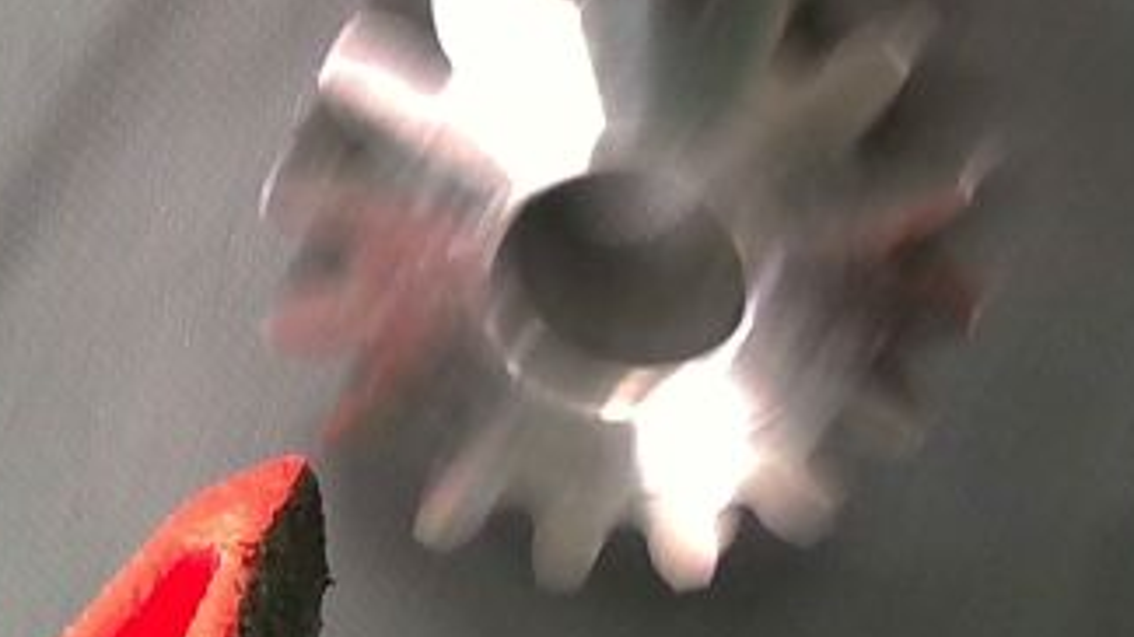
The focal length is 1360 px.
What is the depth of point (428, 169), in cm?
9.8
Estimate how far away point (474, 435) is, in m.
0.103
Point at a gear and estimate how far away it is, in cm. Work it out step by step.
Pixel: (600, 204)
Edges: (320, 106), (897, 368)
Size in pixels = √((897 − 320)² + (368 − 106)²) = 634 px
True size ≈ 4.7 cm
Depth = focal length × true size ÷ size in pixels = 1360 × 4.7 ÷ 634 = 10.1 cm
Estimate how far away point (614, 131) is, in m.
0.094
